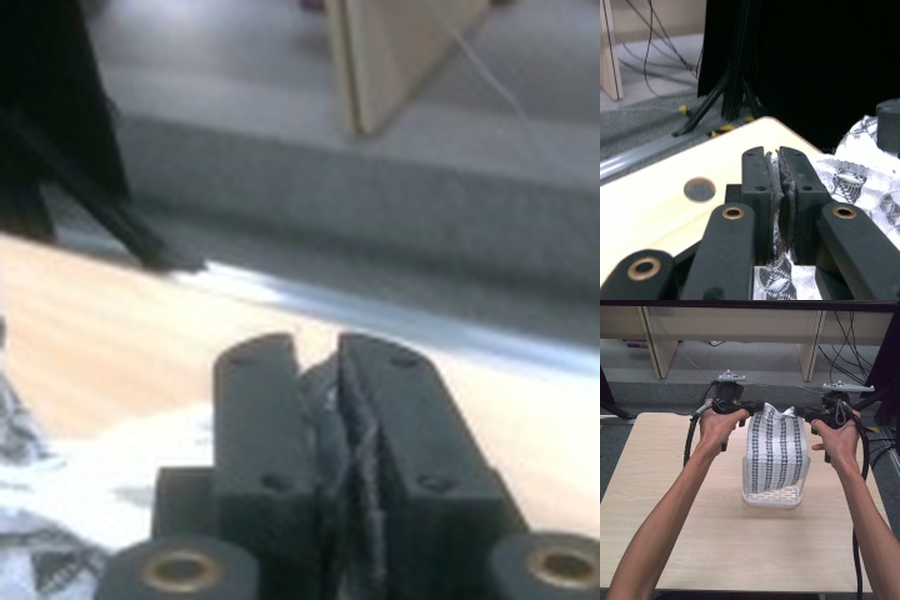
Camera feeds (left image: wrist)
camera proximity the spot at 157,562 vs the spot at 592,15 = The spot at 157,562
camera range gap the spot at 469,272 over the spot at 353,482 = 141.4 centimeters
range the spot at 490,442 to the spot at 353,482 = 36.5 centimeters
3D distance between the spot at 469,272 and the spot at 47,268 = 99.7 centimeters
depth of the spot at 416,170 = 171.8 centimeters
